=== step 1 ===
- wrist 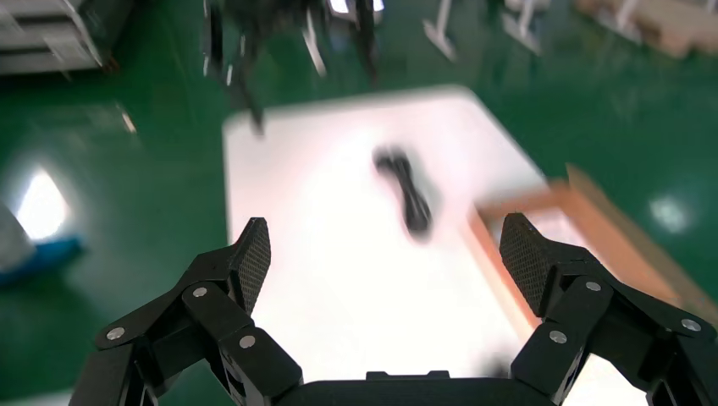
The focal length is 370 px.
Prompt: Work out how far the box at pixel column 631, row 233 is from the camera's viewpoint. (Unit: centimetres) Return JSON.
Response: {"result_cm": 57.6}

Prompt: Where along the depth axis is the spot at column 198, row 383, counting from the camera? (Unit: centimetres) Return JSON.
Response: {"result_cm": 45.4}

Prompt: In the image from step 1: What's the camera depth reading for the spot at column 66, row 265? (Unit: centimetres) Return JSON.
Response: {"result_cm": 56.1}

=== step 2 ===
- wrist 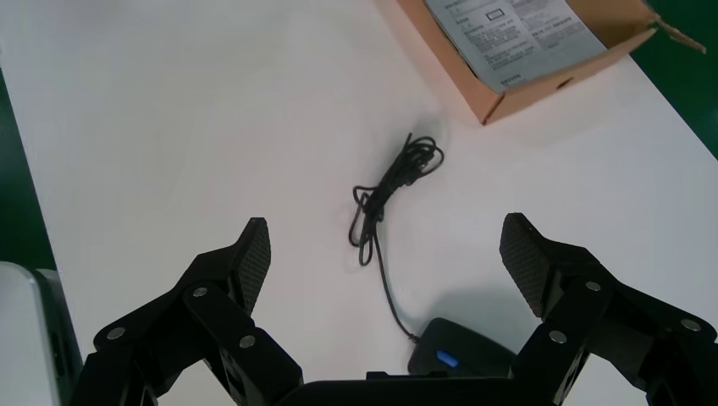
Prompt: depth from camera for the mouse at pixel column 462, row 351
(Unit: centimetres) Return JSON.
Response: {"result_cm": 29.5}

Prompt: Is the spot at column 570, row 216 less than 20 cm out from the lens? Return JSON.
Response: {"result": false}

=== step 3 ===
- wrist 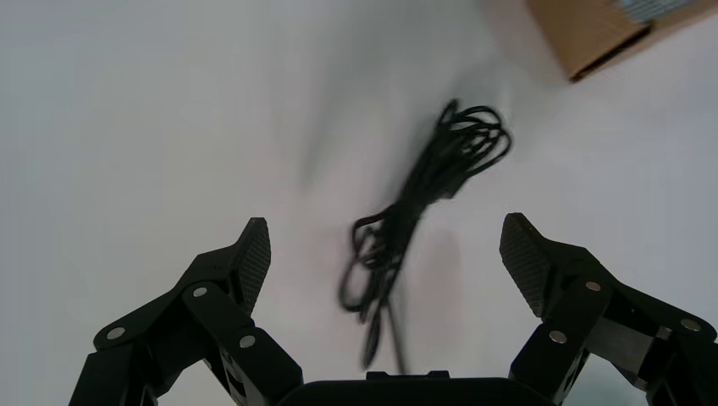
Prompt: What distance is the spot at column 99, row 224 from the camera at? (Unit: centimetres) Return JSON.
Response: {"result_cm": 17.9}

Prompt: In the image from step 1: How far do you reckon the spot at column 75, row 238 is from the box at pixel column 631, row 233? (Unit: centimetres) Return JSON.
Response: {"result_cm": 88.8}

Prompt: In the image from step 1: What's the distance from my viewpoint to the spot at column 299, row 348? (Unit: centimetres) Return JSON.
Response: {"result_cm": 48.7}

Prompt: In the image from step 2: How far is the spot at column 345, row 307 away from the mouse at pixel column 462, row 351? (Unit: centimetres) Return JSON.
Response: {"result_cm": 10.2}

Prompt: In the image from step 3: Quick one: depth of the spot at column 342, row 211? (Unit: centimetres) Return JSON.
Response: {"result_cm": 19.3}

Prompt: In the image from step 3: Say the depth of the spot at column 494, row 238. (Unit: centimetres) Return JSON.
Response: {"result_cm": 20.0}

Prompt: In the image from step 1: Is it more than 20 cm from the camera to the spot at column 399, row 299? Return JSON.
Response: {"result": true}

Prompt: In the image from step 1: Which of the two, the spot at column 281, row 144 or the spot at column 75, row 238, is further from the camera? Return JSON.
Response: {"result": "spot at column 281, row 144"}

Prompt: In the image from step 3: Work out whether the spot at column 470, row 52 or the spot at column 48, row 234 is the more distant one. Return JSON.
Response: {"result": "spot at column 470, row 52"}

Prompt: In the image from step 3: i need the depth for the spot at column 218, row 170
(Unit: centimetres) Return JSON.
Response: {"result_cm": 18.9}

